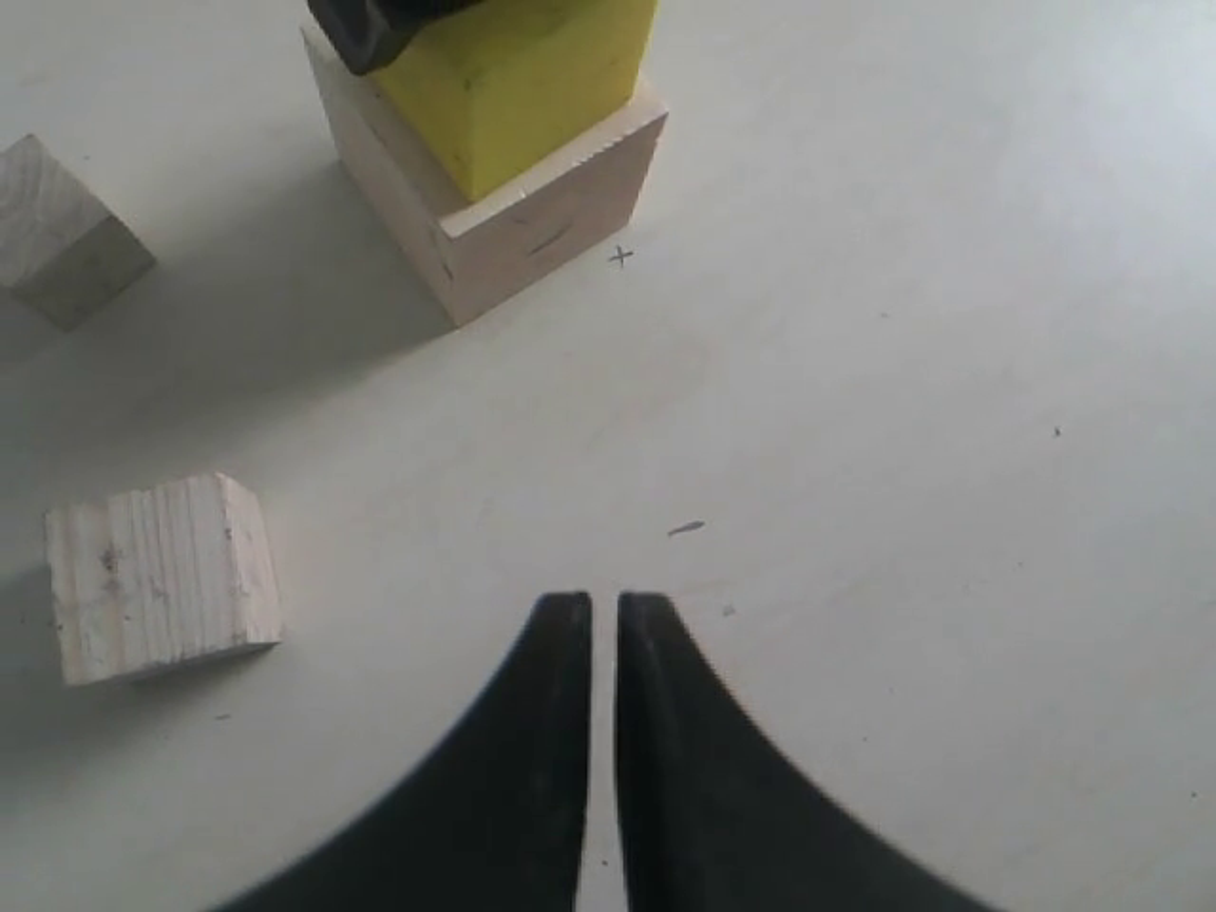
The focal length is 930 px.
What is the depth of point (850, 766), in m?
0.323
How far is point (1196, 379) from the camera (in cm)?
37.5
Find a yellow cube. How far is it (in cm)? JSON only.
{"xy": [500, 80], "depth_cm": 22.0}
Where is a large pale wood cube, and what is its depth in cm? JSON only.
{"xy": [162, 570], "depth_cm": 26.3}
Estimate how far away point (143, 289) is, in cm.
33.0
